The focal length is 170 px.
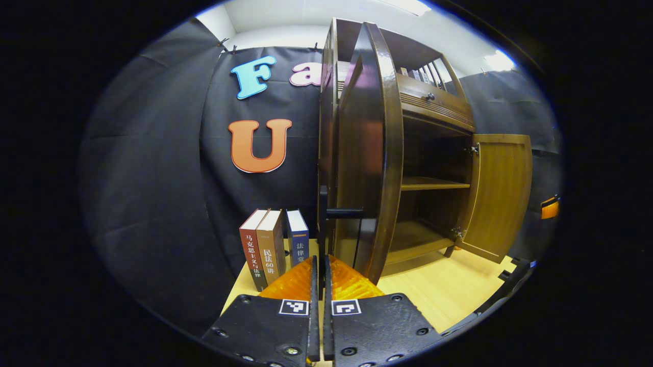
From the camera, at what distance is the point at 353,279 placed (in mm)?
94

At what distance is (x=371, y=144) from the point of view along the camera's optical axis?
137mm

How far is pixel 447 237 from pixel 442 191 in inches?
9.31

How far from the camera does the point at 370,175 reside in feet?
0.46

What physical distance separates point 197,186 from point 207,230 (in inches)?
9.06

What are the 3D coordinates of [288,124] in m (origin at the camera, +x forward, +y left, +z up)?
(0.694, 0.171, 0.316)

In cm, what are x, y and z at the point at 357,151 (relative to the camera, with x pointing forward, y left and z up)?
(18.6, -3.7, 4.4)

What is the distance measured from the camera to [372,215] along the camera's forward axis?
0.13 meters

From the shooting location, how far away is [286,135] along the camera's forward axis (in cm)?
70.4

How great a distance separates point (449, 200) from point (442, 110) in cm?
42.3

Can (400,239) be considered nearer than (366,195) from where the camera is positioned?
No

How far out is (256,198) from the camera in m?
0.71

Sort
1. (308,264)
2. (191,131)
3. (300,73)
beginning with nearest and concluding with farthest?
(308,264)
(191,131)
(300,73)

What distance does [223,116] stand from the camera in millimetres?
596

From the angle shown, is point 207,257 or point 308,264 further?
point 207,257

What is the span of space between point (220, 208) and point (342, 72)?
789mm

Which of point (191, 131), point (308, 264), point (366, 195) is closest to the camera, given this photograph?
point (308, 264)

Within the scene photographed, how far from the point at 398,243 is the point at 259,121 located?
0.84 m

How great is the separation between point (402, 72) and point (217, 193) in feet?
3.55

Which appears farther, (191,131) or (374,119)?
(191,131)

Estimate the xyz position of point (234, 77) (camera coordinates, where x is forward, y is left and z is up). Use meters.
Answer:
(0.578, 0.479, 0.637)

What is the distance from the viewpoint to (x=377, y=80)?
107 mm

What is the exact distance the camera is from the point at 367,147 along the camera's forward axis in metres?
0.15
